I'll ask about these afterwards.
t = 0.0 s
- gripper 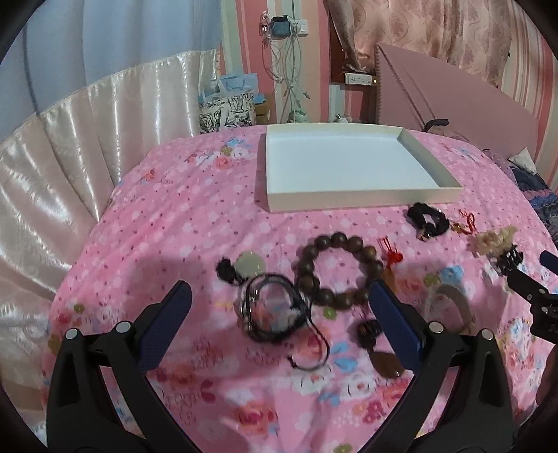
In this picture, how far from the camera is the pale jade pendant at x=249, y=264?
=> 230 millimeters
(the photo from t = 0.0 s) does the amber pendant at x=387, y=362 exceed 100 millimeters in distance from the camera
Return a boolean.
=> true
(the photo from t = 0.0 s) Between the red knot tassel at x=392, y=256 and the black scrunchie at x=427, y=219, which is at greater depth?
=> the black scrunchie
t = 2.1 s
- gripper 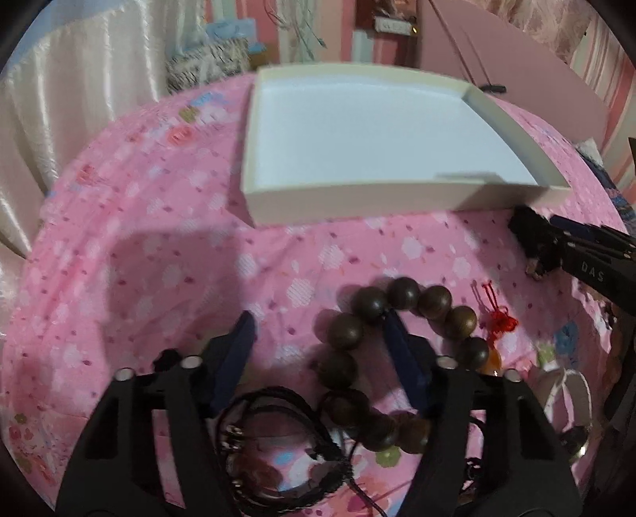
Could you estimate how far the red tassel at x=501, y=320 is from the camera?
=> 113 millimeters
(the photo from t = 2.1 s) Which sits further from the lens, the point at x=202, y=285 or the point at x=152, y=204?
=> the point at x=152, y=204
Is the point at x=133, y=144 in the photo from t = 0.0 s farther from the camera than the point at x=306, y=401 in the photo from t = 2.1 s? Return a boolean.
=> true
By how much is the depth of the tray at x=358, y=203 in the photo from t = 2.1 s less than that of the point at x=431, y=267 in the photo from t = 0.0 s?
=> 64 millimeters
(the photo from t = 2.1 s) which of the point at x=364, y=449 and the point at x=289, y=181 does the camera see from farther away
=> the point at x=289, y=181
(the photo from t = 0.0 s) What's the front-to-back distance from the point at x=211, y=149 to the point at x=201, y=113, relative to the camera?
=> 227 millimeters
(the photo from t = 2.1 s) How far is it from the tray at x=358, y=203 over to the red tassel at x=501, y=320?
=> 115 millimeters
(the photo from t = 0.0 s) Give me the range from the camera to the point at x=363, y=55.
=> 834 millimeters
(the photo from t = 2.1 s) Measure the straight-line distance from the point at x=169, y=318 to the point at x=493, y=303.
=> 193 millimeters
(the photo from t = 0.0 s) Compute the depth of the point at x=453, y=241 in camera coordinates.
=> 231 millimeters
